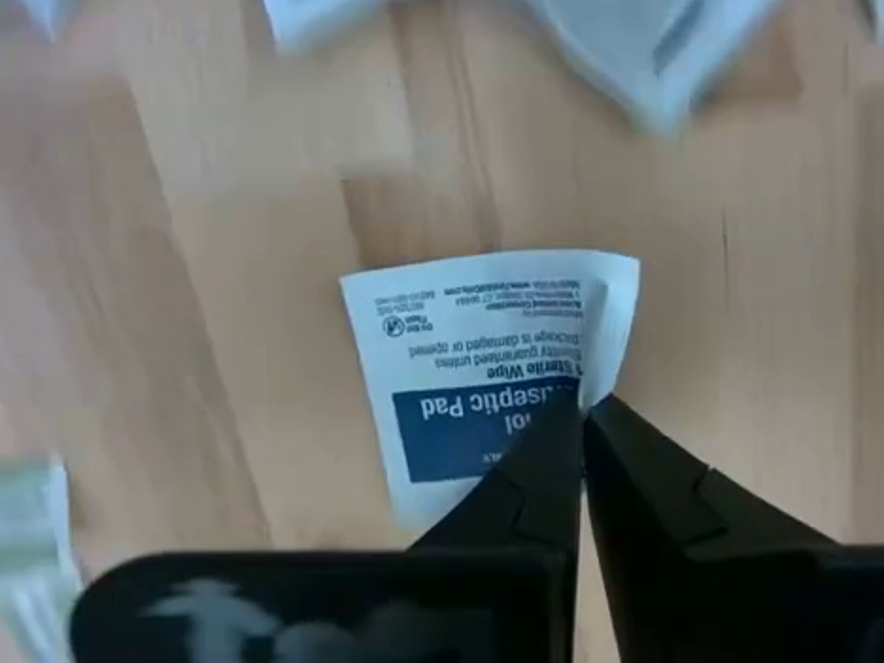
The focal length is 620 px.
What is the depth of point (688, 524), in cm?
6.2
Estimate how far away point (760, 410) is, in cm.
11.0
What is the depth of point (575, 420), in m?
0.093
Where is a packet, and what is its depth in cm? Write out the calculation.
Pixel: (493, 331)
Endpoints: (371, 405), (625, 346)
Size in pixels = √((625 − 371)² + (405 − 346)²) = 261 px
Physical size ≈ 4.7 cm
Distance = focal length × physical size ÷ size in pixels = 620 × 4.7 ÷ 261 = 11.2 cm
